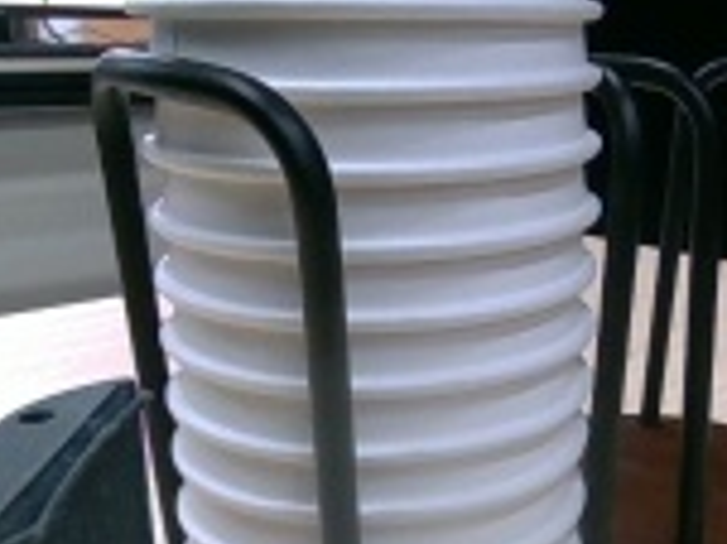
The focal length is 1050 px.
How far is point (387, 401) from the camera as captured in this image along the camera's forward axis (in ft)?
0.590

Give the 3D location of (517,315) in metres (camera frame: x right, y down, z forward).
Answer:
(0.027, 0.008, 0.181)

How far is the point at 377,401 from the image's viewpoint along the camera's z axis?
7.08 inches

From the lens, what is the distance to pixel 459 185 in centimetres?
17.3

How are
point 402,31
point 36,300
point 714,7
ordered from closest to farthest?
point 402,31, point 714,7, point 36,300

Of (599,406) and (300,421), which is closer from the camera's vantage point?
(300,421)

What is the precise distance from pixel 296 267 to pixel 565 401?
5.9 centimetres

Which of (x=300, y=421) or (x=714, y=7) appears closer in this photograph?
(x=300, y=421)

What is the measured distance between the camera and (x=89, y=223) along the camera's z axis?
1621 millimetres

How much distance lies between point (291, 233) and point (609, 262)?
7.2cm

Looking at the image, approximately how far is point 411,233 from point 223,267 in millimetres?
34

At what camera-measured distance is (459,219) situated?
0.572 feet

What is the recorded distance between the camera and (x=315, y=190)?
157mm

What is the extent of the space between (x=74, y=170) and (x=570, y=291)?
1486mm

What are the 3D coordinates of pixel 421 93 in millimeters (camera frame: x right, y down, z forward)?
(9, -27, 166)

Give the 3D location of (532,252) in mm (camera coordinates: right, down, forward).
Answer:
(30, -3, 182)

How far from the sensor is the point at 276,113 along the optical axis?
156 mm

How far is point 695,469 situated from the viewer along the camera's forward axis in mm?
244

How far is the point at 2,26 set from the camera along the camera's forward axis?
1852mm

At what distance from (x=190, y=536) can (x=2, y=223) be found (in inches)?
55.82

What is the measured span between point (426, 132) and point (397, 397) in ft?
0.147

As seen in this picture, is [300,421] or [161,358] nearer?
[300,421]

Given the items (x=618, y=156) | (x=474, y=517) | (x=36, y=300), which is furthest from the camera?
(x=36, y=300)
